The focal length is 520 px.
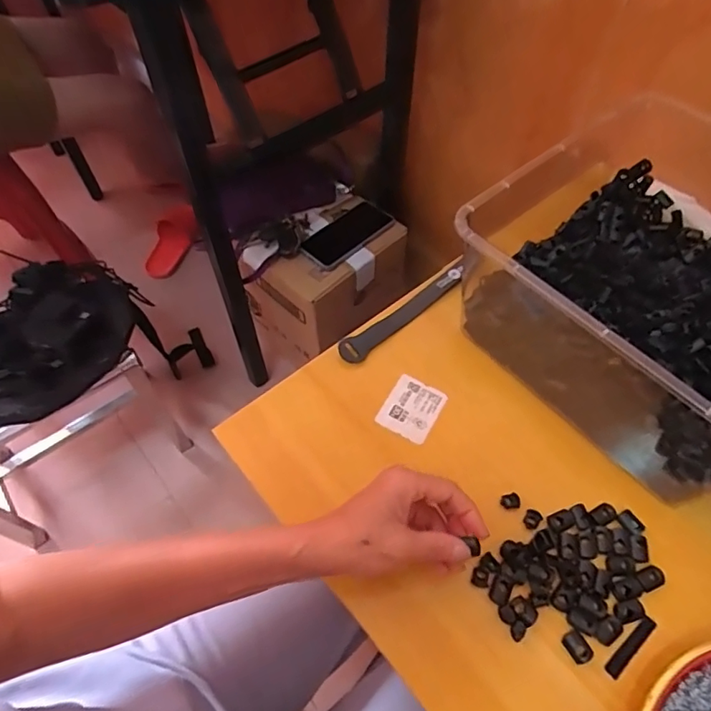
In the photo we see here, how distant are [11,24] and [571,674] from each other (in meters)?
1.25

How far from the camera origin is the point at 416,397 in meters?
0.49

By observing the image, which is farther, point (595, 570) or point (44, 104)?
point (44, 104)

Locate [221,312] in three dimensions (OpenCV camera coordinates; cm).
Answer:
(-30.8, -10.0, 119.1)

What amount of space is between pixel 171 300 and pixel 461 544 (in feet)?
3.12

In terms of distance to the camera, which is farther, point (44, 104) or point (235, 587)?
point (44, 104)

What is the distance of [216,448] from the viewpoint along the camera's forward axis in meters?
1.01

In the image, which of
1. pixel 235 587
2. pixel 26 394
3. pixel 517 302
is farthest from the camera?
pixel 26 394

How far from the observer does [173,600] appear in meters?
0.33

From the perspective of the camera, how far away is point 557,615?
388mm

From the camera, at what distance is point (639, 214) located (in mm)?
562

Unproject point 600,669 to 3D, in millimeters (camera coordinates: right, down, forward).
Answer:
(176, 225, 372)

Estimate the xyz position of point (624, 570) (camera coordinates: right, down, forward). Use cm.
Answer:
(20.8, 16.7, 40.1)

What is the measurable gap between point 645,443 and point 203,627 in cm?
41.3

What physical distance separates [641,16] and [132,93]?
82.3cm

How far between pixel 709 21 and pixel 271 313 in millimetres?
778

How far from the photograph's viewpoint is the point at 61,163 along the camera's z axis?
4.765 feet

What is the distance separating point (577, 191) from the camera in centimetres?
64.1

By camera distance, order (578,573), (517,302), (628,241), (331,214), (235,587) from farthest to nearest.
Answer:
(331,214)
(628,241)
(517,302)
(578,573)
(235,587)

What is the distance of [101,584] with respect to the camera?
1.049ft

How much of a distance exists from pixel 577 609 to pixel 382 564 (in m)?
0.17

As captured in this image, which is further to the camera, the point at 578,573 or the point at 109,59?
the point at 109,59

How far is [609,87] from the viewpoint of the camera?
61.8 cm
